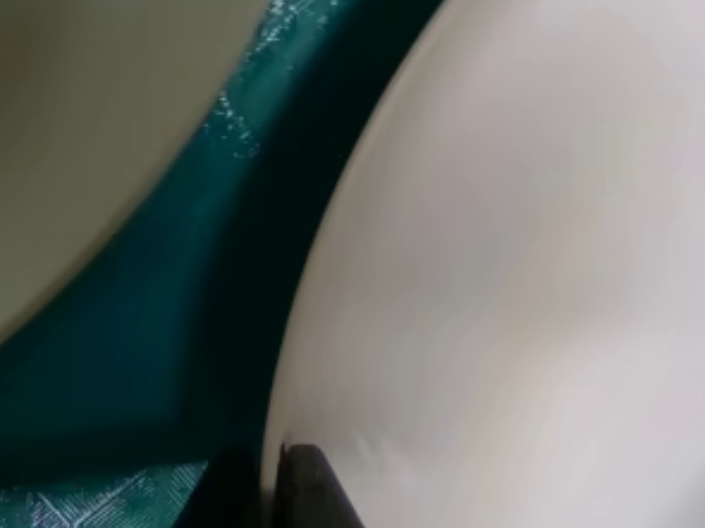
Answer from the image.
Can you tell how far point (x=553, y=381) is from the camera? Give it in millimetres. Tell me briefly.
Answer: About 114 millimeters.
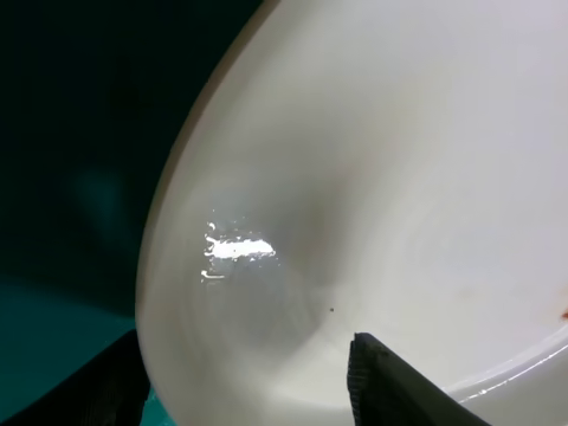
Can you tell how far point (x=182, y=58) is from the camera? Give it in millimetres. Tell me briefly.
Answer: About 72 millimeters.
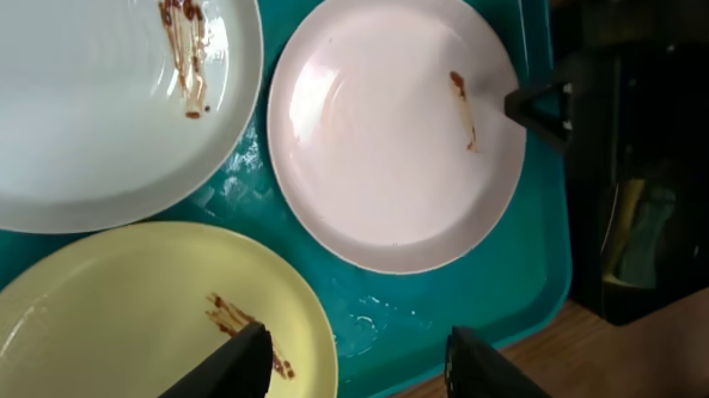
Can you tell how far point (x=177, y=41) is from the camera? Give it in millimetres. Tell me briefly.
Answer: About 208 millimeters.
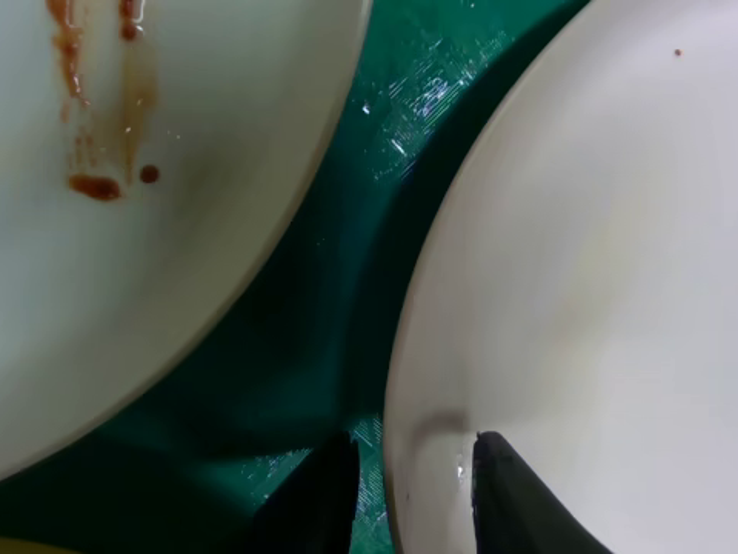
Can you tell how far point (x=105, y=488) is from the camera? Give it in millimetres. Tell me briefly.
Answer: About 100 millimeters.
